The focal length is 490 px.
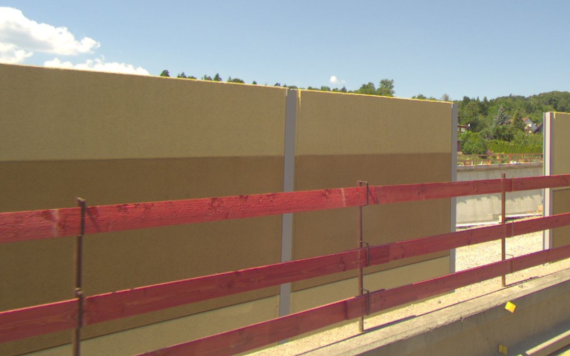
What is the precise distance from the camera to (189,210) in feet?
27.3

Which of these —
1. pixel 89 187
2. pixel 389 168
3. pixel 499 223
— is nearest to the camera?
pixel 89 187

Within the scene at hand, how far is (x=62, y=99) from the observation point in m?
7.28

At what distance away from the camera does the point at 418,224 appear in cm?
1127

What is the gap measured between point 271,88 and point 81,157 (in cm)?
335

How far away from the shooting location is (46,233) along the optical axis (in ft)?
23.8

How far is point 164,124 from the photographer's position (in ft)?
26.5

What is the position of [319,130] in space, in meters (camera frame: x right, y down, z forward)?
(0.69, -0.91, 9.68)

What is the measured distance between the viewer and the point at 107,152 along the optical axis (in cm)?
765

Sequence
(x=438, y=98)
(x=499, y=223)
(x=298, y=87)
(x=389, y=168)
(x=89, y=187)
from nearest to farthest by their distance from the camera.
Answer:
(x=89, y=187) → (x=298, y=87) → (x=389, y=168) → (x=438, y=98) → (x=499, y=223)

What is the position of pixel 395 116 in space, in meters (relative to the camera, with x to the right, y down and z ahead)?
(2.51, -1.33, 10.79)

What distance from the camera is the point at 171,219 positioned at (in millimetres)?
8163

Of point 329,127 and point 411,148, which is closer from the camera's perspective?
point 329,127

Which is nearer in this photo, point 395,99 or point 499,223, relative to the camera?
point 395,99

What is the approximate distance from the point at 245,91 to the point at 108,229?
3112 mm

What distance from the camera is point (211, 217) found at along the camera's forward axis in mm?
8520

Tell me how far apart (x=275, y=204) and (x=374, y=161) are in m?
2.59

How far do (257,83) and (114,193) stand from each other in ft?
9.77

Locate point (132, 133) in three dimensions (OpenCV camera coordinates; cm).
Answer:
(-229, -66, 781)

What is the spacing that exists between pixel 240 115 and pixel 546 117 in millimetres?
10954

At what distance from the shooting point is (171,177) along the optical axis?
816cm

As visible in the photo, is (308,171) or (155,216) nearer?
(155,216)

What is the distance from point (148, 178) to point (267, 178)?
2.12 meters
